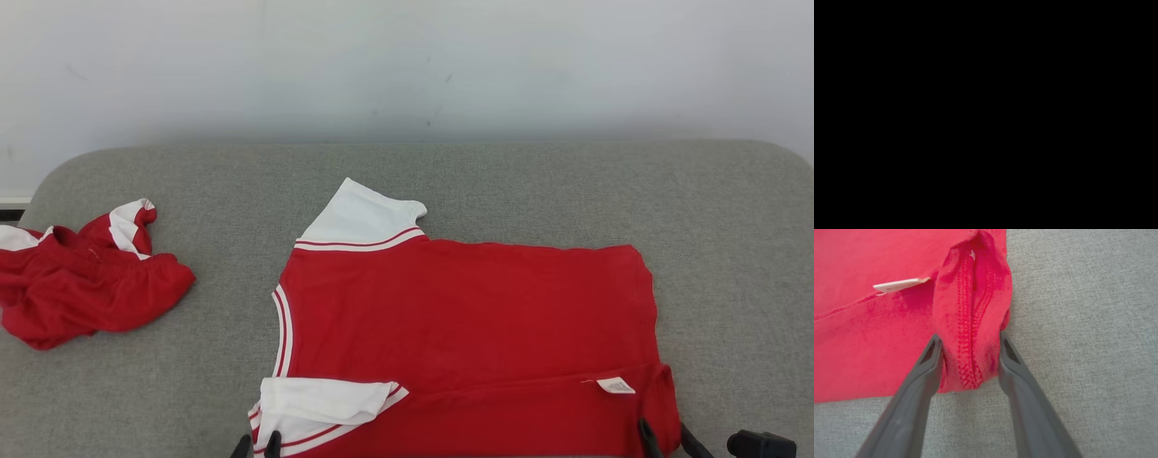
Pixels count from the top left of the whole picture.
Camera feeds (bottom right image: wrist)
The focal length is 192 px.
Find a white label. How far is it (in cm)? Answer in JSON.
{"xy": [900, 285], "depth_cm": 14.4}
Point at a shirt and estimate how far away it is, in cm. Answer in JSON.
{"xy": [843, 275], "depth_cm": 19.8}
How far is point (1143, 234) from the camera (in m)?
0.140
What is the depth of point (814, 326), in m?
0.171
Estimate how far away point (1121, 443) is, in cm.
9.9
